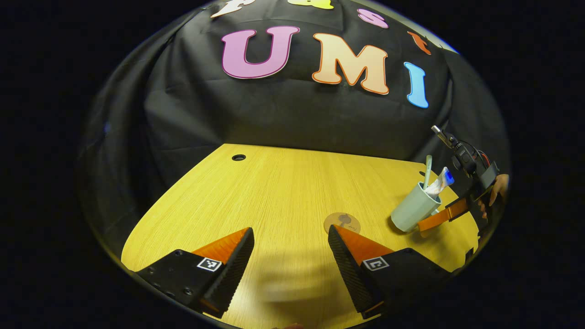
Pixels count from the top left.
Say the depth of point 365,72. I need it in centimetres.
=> 41.4 cm
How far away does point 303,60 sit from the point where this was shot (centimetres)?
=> 40.3 cm
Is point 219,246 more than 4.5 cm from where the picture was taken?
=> Yes
